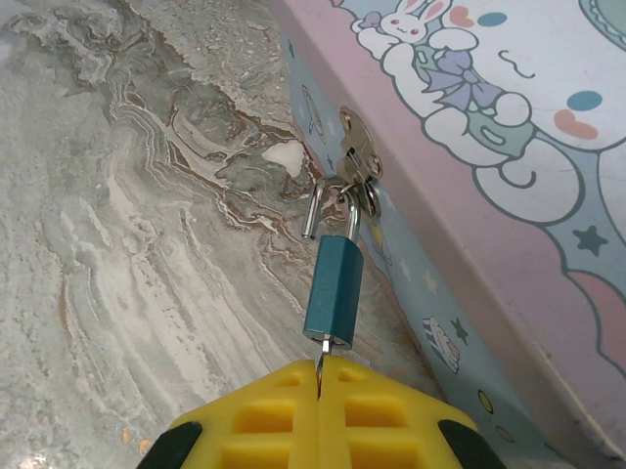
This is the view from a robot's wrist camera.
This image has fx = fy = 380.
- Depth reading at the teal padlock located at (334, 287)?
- Maybe 9 centimetres.
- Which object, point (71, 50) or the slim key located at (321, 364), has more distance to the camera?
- Probably point (71, 50).
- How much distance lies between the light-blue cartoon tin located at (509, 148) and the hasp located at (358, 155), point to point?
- approx 4 centimetres
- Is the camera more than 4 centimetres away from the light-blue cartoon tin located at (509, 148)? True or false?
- True.
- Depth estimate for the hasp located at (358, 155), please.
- Estimated at 10 centimetres.
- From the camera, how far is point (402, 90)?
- 9 centimetres or so.
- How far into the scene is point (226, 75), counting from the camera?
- Looks like 21 centimetres.
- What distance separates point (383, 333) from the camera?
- That's 14 centimetres.
